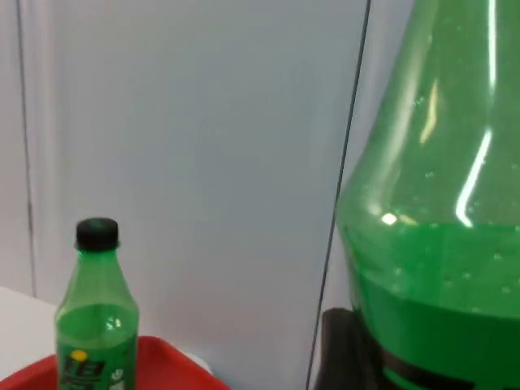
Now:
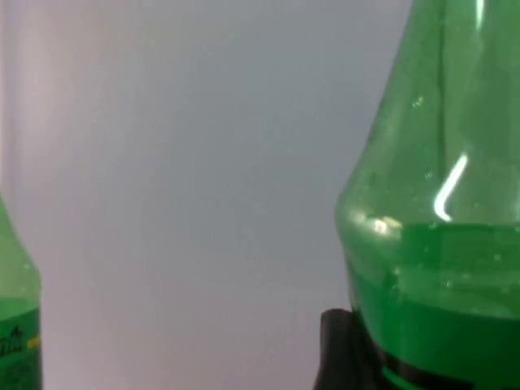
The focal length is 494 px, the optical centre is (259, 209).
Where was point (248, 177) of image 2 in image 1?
[222, 201]
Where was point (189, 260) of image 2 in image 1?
[181, 236]
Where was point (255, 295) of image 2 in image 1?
[218, 264]
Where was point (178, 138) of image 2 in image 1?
[180, 164]
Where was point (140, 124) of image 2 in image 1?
[155, 147]
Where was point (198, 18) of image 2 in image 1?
[202, 93]
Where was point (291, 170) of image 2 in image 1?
[247, 205]
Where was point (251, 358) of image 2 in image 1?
[211, 295]
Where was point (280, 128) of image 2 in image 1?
[245, 180]
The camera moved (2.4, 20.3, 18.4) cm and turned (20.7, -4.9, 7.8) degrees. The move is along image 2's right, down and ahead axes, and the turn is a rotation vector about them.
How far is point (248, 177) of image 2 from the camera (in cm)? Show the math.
Same point in image 1: (222, 201)
Lens distortion: small
With the camera's turn undone = (222, 201) rotated by (-20.7, 4.9, -7.8) degrees = (276, 388)
Parallax in y = 388 − 177 = 211 px
Pixels from centre = 388 − 209 = 179 px
Depth = (focal length × move down − pixels from centre × move ahead) / parallax = (494 × 20.3 − 179 × 18.4) / 211 = (10028.2 − 3293.6) / 211 = 6734.6 / 211 = 31.9 cm
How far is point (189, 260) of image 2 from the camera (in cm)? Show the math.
Same point in image 1: (181, 236)
Lens distortion: small
With the camera's turn undone = (181, 236) rotated by (-20.7, 4.9, -7.8) degrees = (237, 434)
Parallax in y = 434 − 260 = 174 px
Pixels from centre = 434 − 209 = 225 px
Depth = (focal length × move down − pixels from centre × move ahead) / parallax = (494 × 20.3 − 225 × 18.4) / 174 = (10028.2 − 4140) / 174 = 5888.2 / 174 = 33.8 cm
